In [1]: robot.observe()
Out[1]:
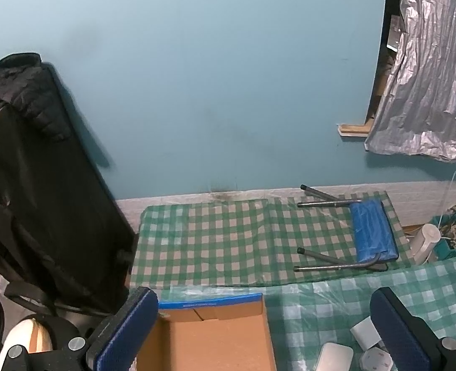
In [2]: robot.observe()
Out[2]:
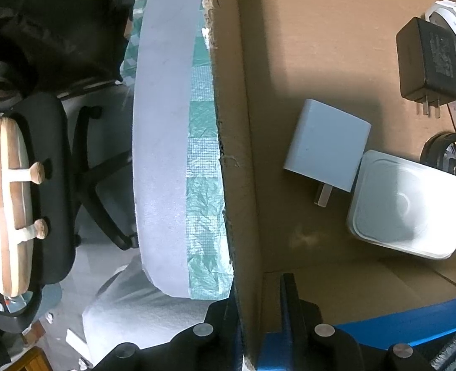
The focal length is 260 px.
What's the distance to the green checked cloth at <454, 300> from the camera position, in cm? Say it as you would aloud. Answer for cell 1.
Thirty-eight centimetres
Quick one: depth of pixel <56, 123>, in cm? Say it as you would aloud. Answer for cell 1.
Sixty-nine centimetres
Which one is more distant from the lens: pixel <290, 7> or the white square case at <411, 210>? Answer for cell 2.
Pixel <290, 7>
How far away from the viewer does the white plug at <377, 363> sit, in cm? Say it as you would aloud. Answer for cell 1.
Thirty-four centimetres
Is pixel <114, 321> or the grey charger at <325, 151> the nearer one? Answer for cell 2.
The grey charger at <325, 151>
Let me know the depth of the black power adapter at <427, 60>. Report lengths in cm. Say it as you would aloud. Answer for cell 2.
Twelve centimetres
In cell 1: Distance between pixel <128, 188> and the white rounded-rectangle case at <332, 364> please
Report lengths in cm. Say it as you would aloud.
One hundred four centimetres
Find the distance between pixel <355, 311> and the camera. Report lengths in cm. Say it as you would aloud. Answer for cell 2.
Eleven centimetres
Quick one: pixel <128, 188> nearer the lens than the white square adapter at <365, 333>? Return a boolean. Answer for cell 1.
False
